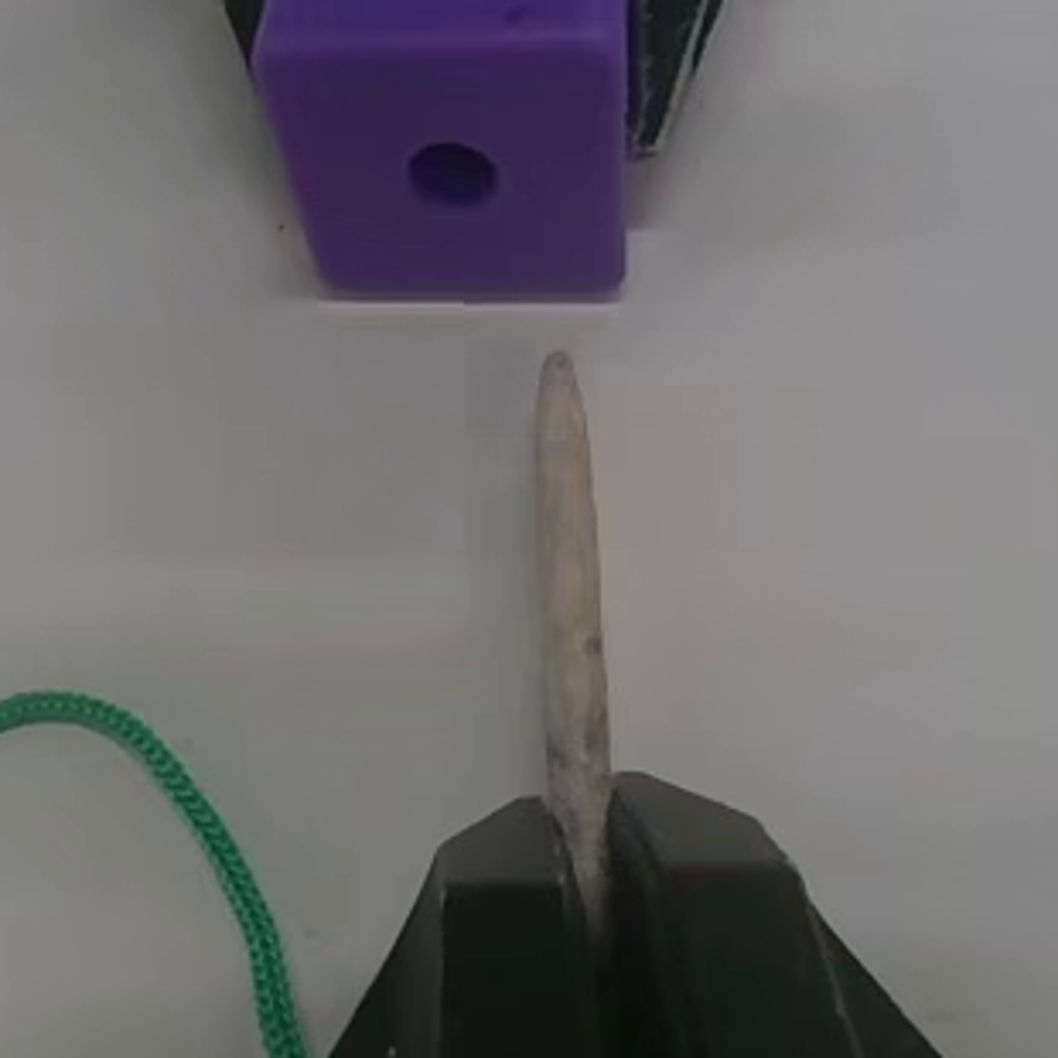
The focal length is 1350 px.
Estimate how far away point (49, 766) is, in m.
0.114
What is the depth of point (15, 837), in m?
0.112
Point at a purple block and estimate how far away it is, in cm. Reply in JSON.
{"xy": [441, 121], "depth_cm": 10.7}
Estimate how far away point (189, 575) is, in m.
0.119
